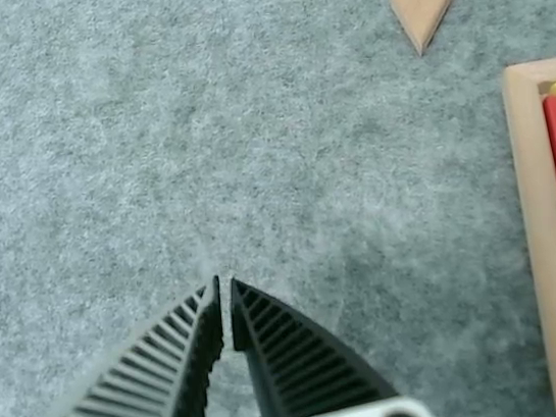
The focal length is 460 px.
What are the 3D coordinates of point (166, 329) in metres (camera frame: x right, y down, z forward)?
(-0.026, 0.028, 0.105)

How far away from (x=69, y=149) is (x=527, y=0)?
0.23m

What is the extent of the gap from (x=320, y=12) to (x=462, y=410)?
0.597 ft

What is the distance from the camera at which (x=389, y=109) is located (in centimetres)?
19.7

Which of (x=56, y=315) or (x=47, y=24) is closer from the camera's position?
(x=56, y=315)

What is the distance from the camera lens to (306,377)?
0.09 meters

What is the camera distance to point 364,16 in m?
0.22

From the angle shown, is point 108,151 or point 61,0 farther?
point 61,0

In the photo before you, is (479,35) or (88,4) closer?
(479,35)

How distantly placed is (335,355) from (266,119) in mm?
140

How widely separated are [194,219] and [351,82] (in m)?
0.09

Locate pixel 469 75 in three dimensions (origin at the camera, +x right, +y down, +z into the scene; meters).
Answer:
(0.078, -0.054, 0.191)

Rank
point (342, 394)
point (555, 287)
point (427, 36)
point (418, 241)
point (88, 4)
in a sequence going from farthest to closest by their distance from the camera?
point (88, 4), point (427, 36), point (418, 241), point (555, 287), point (342, 394)

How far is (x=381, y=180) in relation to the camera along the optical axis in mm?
187

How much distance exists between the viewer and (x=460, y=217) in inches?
6.81

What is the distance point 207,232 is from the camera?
0.667 ft

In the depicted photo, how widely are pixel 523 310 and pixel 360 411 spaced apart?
0.11 m

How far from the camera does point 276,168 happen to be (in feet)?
0.67

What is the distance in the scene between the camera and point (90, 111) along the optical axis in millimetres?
252

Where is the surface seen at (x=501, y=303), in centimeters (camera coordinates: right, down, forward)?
(7.7, 3.3, 15.9)

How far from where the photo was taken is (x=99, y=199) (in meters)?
0.23

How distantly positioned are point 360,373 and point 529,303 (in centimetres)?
9.7

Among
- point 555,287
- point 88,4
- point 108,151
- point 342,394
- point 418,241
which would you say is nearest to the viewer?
point 342,394
